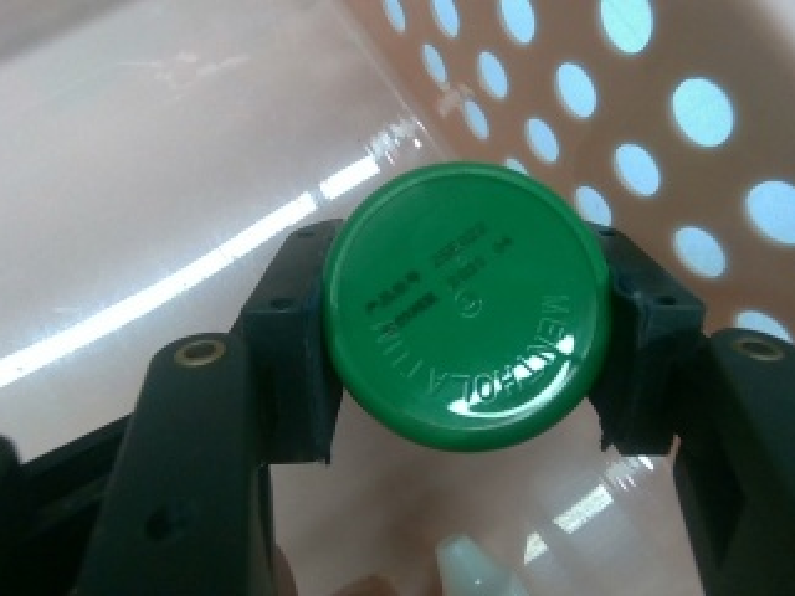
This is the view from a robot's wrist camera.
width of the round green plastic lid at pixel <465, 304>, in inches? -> 1.4 inches.
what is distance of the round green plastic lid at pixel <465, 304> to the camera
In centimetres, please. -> 6.6 centimetres.
